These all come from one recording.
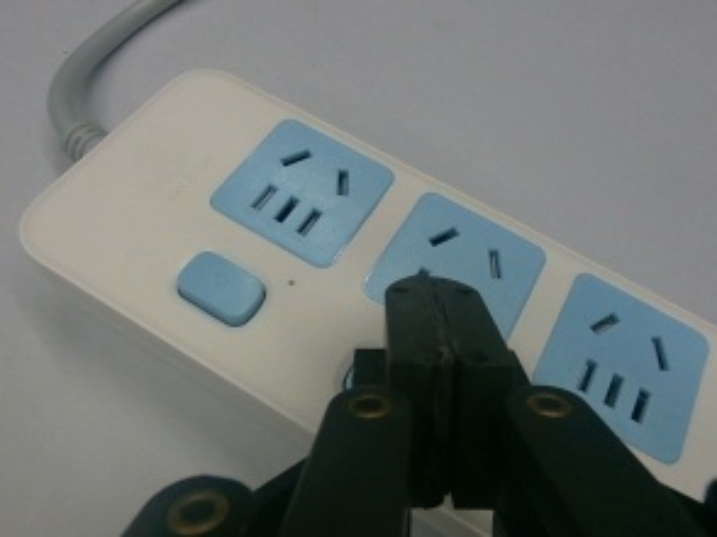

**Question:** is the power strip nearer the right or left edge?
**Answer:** left

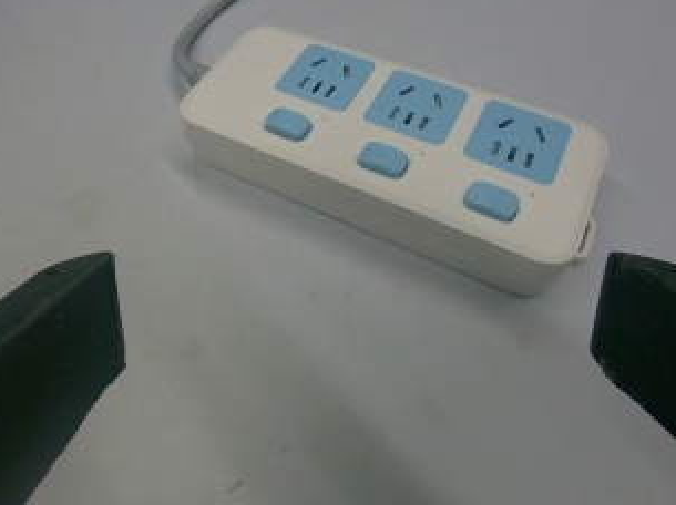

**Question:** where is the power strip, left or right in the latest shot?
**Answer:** right

